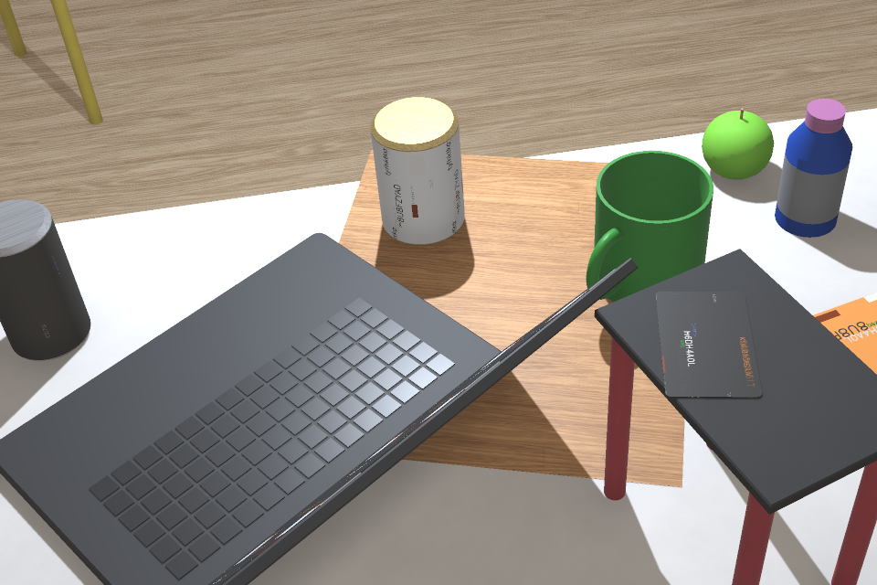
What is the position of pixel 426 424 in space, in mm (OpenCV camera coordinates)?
(-7, 74, 668)

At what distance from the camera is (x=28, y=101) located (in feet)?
8.799

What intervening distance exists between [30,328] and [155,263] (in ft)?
0.465

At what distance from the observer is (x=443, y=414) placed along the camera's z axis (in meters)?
0.674

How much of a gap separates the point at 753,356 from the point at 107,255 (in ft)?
1.995

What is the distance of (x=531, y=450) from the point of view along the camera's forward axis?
0.877 meters

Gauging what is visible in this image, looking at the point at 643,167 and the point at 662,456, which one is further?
the point at 643,167

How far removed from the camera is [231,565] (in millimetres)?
808

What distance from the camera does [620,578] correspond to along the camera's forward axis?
0.795 meters

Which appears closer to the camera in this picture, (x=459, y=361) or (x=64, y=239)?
(x=459, y=361)

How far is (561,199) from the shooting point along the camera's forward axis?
1.081 metres

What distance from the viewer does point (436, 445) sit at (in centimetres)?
88.6

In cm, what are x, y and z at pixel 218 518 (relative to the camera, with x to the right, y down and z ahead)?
(-15.3, 15.8, 83.5)

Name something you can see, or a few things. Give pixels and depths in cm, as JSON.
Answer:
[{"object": "bottle", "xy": [814, 171], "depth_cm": 97.6}, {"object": "laptop", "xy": [256, 419], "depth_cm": 89.9}]

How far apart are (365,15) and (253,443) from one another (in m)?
2.114

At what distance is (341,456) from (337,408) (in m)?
0.046

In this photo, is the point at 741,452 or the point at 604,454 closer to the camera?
the point at 741,452

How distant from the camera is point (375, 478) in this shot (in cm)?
64.7
